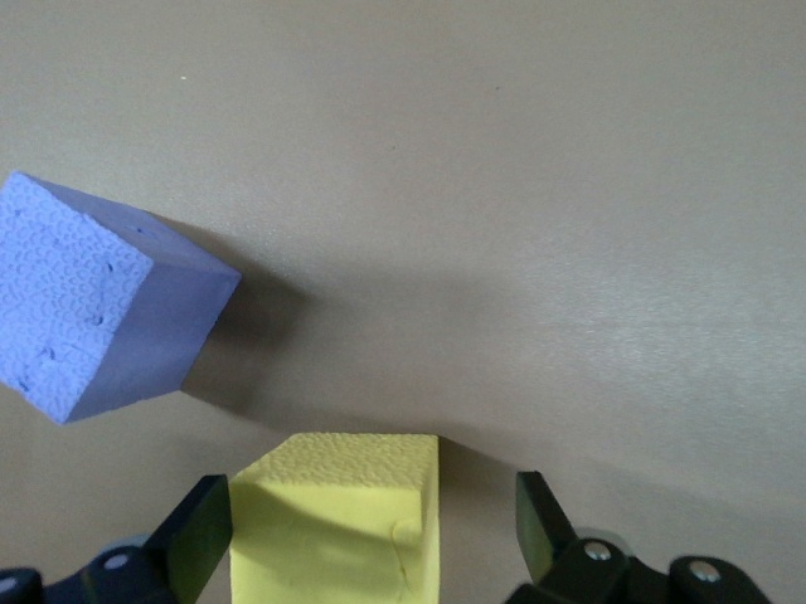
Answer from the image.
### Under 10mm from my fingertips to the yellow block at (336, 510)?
no

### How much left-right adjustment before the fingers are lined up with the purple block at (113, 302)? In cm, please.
Estimate: 7.9cm to the left.

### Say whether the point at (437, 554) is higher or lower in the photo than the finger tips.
In the photo, the point at (437, 554) appears lower than the finger tips.

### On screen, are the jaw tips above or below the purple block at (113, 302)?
The jaw tips appear below the purple block at (113, 302) in the picture.

